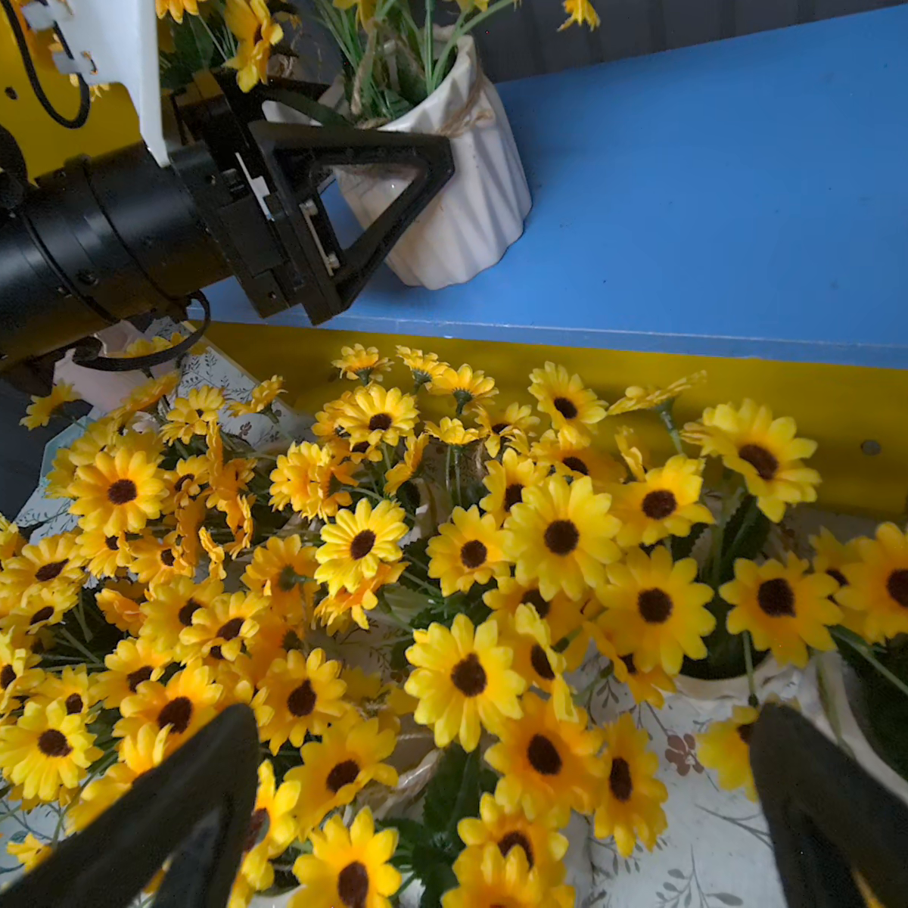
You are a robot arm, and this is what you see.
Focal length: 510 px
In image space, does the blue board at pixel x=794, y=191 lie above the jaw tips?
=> Yes.
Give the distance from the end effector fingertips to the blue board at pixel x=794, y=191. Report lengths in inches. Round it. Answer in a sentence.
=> The gap between the jaw tips and the blue board at pixel x=794, y=191 is about 9 inches.
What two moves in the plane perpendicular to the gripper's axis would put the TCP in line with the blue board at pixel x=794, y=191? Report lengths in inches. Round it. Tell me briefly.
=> Shift 5 inches right and 3 inches up.
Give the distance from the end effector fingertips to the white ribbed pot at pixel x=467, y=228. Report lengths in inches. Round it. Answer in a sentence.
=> The gap between the jaw tips and the white ribbed pot at pixel x=467, y=228 is about 9 inches.
